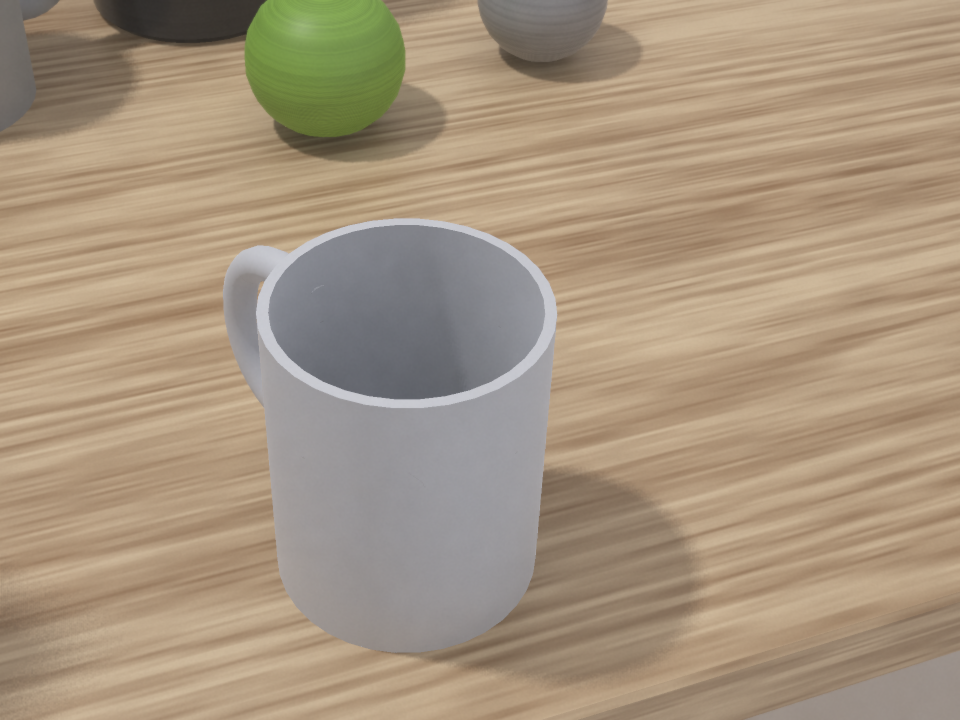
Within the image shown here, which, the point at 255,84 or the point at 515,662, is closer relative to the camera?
the point at 515,662

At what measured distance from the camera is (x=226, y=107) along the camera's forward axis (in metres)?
0.602

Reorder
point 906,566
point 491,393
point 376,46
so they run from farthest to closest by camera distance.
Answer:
point 376,46 → point 906,566 → point 491,393

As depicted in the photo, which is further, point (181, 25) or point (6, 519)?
point (181, 25)

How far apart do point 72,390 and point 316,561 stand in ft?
0.434

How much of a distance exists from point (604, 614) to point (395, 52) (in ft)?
0.842

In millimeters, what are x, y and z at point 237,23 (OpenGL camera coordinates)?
(-107, 149, -639)

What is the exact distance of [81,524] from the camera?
0.425 m

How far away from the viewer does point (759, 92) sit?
0.626 m

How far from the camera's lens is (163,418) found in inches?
18.12

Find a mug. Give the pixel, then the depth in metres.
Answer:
(399, 476), 0.349 metres

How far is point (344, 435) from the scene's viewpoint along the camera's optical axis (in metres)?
0.343

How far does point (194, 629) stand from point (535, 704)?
9.6cm

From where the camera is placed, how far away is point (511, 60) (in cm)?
64.0

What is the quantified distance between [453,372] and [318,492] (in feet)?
0.240

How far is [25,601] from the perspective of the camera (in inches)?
15.87

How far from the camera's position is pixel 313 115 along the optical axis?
0.559 meters

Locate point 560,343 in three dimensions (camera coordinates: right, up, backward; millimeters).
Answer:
(28, 6, -495)
